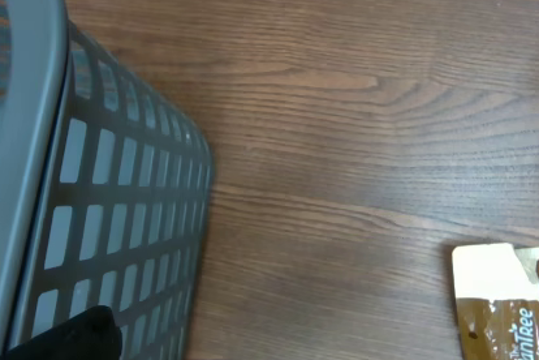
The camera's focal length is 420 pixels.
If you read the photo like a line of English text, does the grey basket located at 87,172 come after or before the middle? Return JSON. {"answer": "before"}
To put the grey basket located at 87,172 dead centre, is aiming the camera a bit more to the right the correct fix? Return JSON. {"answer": "no"}
